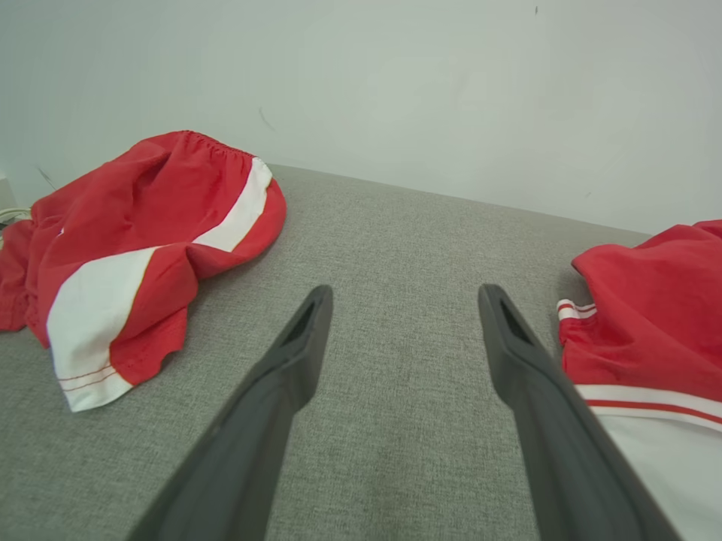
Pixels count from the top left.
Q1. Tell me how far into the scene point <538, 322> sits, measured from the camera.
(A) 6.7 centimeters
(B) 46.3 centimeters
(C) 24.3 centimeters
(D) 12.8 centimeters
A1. C

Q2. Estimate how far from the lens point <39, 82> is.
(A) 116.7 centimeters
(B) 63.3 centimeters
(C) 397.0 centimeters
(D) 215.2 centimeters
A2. B

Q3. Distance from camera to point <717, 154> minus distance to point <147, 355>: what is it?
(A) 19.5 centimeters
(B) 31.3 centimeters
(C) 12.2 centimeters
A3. B

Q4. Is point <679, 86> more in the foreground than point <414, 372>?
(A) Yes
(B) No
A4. B

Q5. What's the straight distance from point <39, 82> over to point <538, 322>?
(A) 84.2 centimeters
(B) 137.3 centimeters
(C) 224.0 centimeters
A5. A

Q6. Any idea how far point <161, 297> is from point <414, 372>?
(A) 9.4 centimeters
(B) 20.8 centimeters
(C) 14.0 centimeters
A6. C

